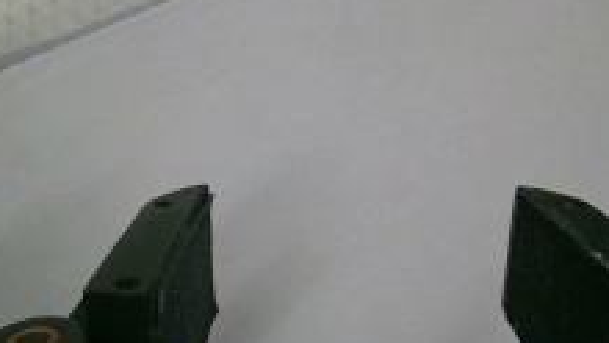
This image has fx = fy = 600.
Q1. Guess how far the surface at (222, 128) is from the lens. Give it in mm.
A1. 166mm

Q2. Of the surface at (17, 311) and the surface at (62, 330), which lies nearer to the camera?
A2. The surface at (62, 330)

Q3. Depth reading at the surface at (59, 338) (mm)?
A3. 67mm

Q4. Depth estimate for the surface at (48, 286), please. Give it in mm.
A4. 132mm

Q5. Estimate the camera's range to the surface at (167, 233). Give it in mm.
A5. 86mm

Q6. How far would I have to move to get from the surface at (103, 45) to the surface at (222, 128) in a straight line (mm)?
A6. 40mm

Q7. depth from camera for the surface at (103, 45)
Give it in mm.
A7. 167mm

